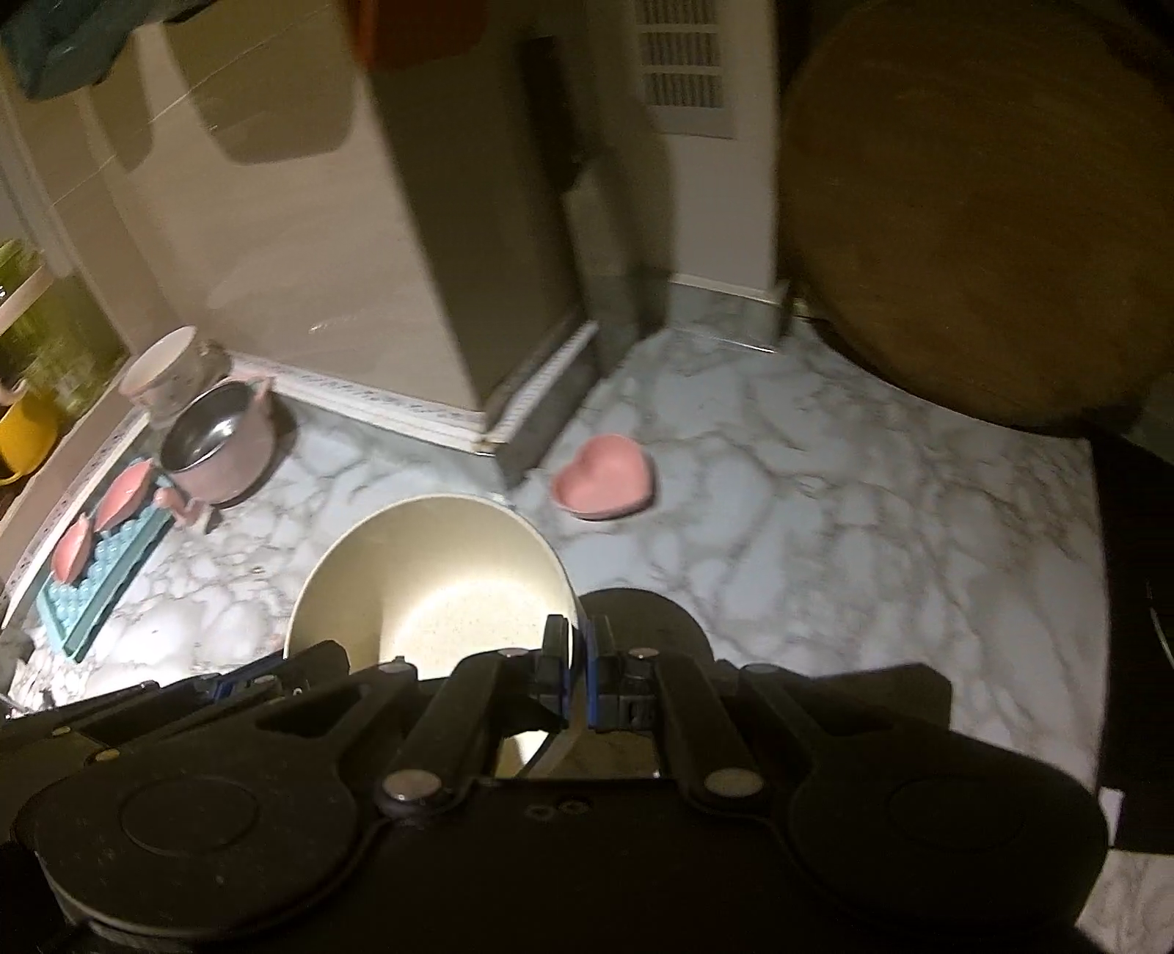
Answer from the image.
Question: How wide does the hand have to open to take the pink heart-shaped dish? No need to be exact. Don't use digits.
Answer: three inches

